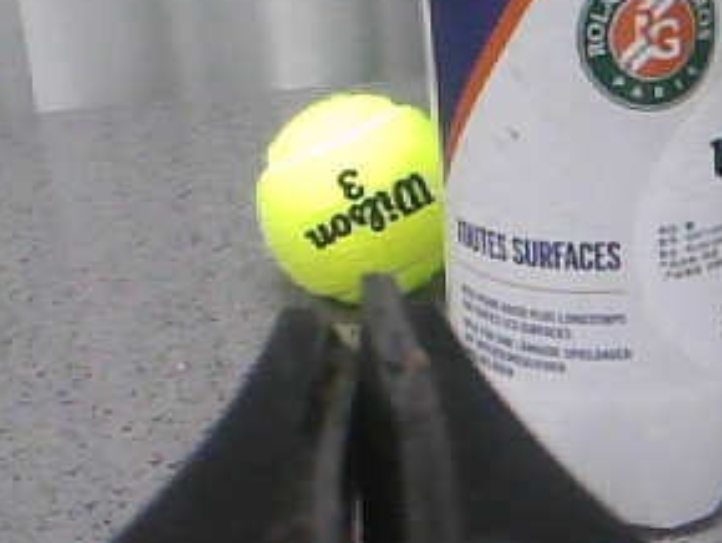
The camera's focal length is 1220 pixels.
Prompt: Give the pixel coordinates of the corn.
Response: I can't find the corn in this picture.

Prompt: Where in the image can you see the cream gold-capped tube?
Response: The camera can't see the cream gold-capped tube from here.

